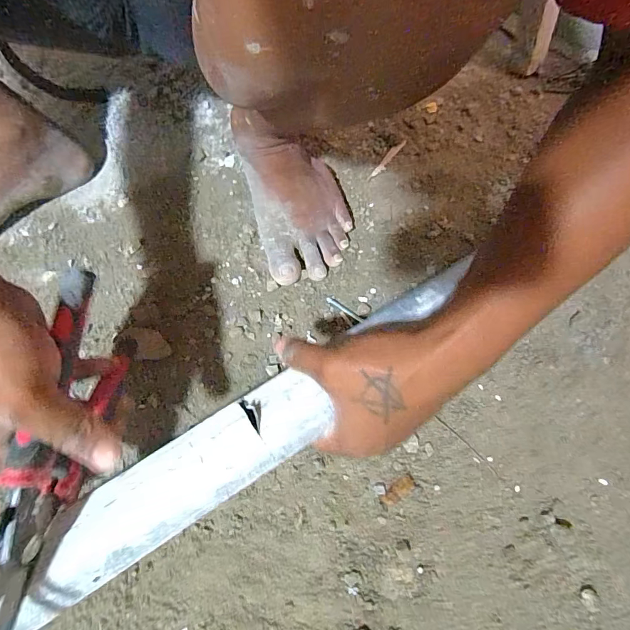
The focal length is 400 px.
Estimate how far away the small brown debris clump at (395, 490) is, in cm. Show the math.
Edge pixels: (380, 502), (413, 477)
True size ≈ 3.1 cm
Apparent size = sqrt((413 - 380)^2 + (502 - 477)^2) = 41 px
Distance from the camera = focal length * true size / apparent size = 400 * 3.1 / 41 = 30.2 cm
